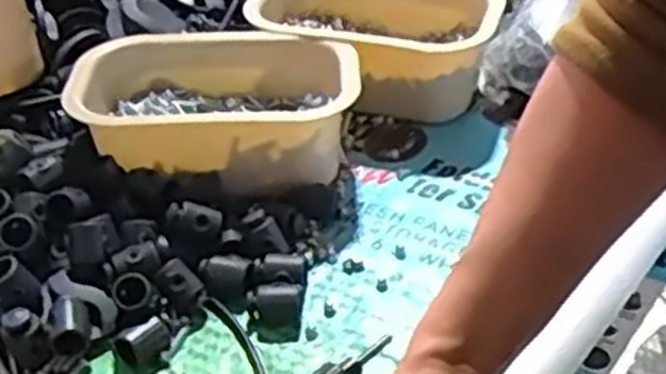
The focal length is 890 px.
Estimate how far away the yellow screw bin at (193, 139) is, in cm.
65.9
